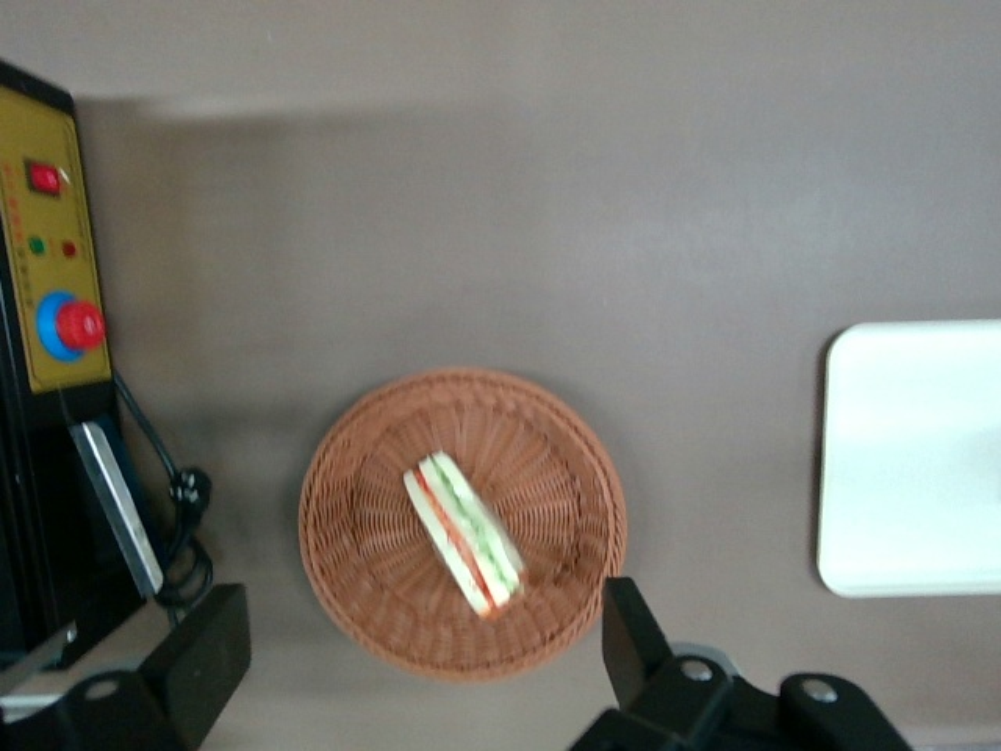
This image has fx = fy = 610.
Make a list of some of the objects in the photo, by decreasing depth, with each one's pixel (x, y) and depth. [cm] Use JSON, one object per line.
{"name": "brown wicker basket", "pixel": [368, 559], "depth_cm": 58.0}
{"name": "white tray", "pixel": [911, 492], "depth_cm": 57.5}
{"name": "sandwich", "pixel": [487, 567], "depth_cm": 48.9}
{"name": "black yellow control box", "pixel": [61, 564], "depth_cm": 45.7}

